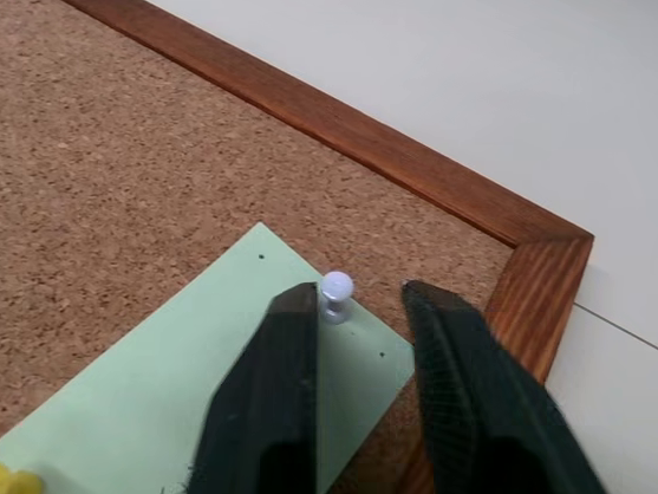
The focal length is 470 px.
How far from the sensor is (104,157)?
124 mm

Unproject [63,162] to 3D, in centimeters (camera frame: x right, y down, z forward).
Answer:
(-7.1, -2.3, 12.1)

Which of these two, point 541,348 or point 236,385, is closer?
point 236,385

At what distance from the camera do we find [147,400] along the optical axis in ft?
0.296

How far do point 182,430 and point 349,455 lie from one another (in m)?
0.033

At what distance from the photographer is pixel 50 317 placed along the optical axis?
0.097 metres

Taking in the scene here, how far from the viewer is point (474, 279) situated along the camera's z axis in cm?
12.1

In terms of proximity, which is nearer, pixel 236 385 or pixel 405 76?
pixel 236 385

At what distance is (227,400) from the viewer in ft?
0.207

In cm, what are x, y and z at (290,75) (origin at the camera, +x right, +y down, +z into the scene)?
(-1.3, -5.8, 15.6)

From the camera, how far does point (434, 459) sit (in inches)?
3.17

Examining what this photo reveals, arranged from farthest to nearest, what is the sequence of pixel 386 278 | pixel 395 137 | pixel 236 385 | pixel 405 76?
pixel 405 76 > pixel 395 137 > pixel 386 278 > pixel 236 385

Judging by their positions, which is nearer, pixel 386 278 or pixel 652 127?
pixel 386 278

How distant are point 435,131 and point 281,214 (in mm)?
73

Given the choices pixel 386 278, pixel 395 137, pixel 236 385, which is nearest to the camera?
pixel 236 385

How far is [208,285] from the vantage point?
10.7 cm

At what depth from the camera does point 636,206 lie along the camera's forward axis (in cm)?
16.2

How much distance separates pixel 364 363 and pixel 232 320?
0.031 meters

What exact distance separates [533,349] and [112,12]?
0.172 m

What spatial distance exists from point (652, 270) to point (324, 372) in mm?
113

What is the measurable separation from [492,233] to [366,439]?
6.8 cm

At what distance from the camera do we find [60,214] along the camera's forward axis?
112mm

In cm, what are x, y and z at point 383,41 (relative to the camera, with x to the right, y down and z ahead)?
(2.3, -8.5, 19.4)
